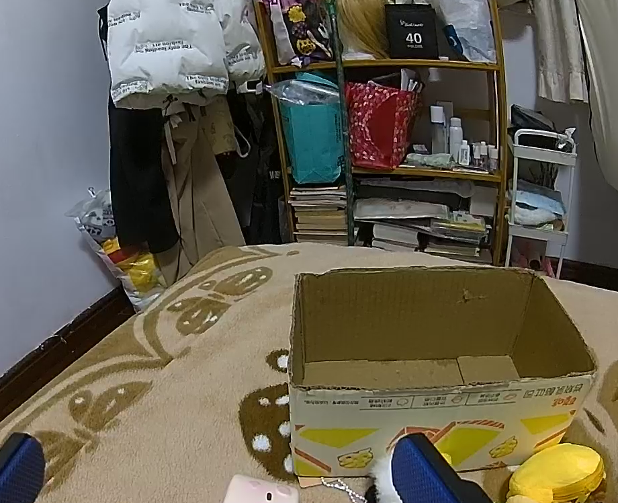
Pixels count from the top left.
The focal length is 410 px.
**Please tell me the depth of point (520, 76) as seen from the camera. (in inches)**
47.5 inches

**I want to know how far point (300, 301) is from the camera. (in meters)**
0.379 meters

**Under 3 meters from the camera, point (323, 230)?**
yes

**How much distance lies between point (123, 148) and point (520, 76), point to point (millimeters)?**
1313 millimeters

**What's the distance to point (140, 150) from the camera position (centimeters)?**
110.8 centimeters

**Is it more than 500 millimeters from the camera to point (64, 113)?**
yes

